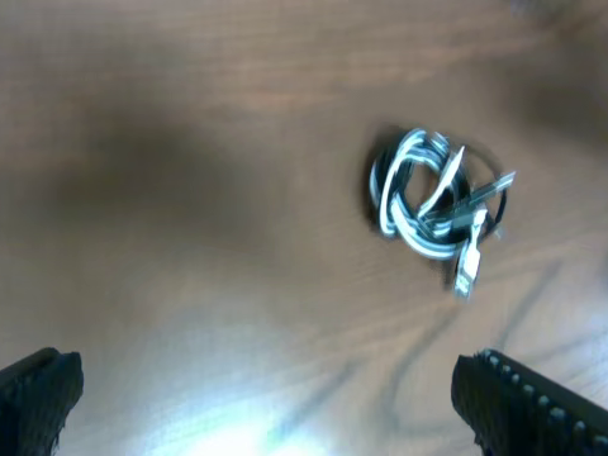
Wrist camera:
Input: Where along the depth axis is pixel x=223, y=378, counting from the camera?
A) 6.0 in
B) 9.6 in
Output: B
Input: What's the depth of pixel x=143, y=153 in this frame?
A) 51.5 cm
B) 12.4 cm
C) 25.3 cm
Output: C
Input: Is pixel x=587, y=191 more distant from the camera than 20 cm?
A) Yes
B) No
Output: A
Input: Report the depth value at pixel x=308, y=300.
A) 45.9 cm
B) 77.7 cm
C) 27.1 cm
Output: C
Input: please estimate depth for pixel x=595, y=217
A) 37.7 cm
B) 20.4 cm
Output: A
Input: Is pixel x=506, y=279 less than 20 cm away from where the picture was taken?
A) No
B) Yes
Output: A
